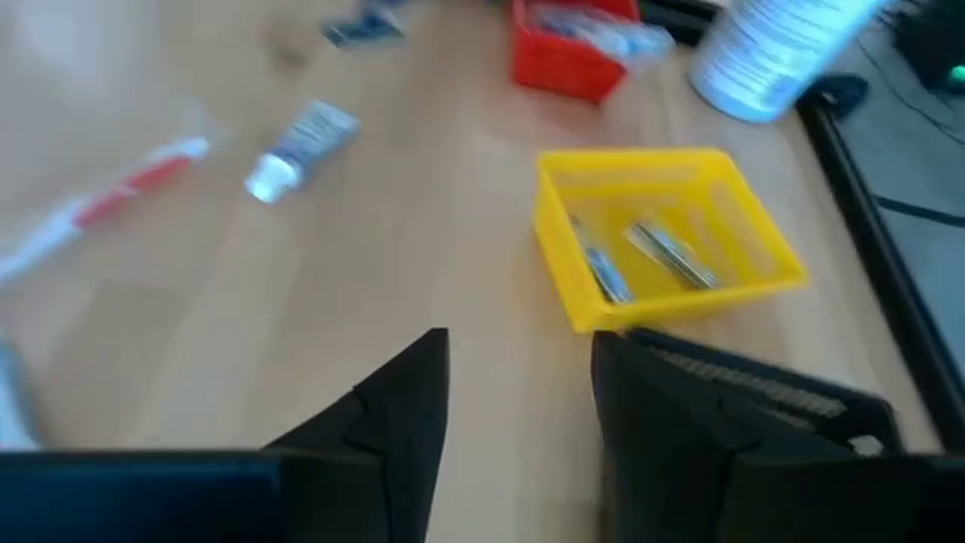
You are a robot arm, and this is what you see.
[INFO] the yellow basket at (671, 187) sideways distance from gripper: 13 cm right
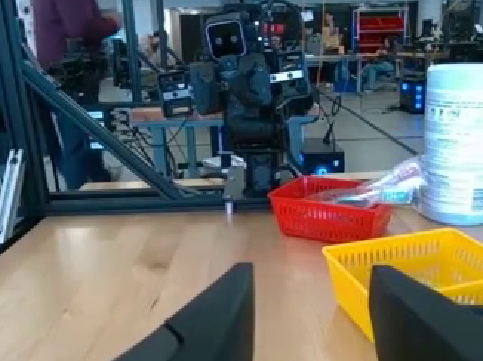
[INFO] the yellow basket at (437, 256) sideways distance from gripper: 17 cm right
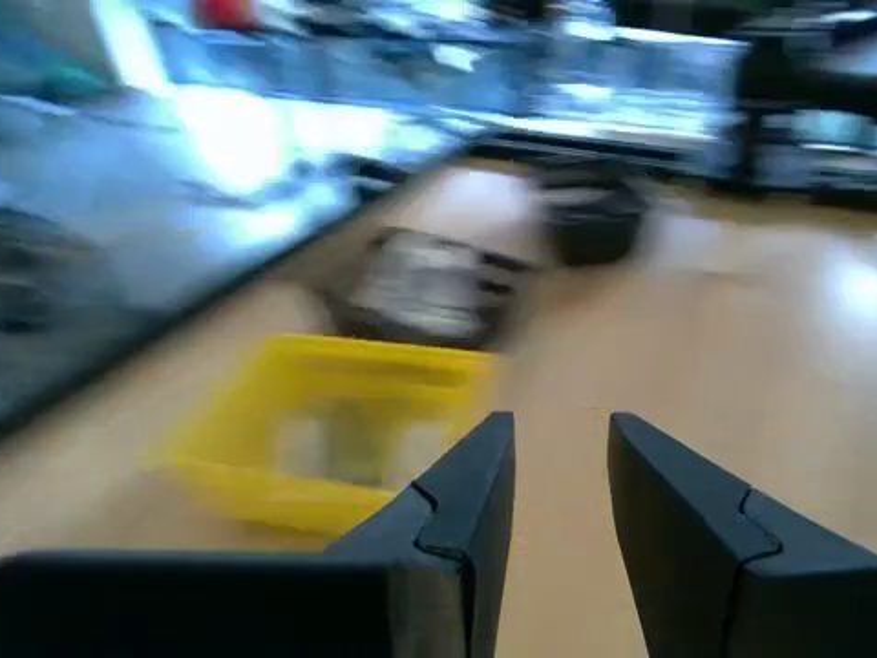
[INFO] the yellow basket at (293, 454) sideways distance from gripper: 14 cm left
